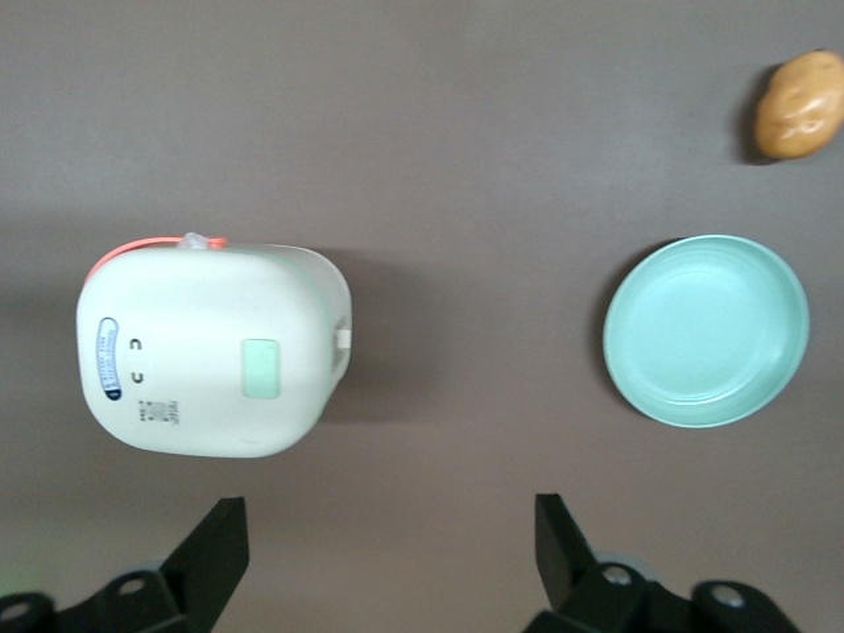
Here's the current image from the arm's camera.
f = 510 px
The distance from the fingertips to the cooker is 26 cm.
